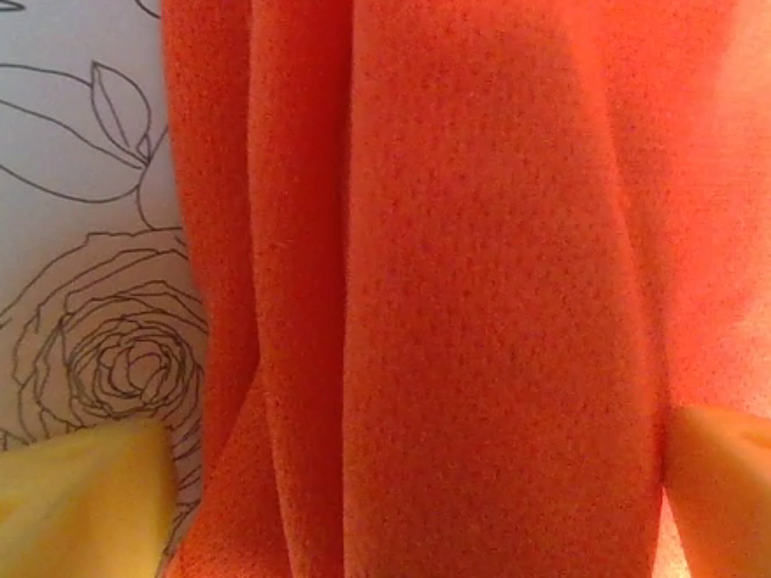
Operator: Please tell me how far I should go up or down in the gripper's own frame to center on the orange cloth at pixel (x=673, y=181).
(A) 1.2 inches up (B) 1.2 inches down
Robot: (A) 1.2 inches up
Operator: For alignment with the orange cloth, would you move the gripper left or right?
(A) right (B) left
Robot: (A) right
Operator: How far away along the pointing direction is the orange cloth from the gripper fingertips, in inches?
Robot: 0.8 inches
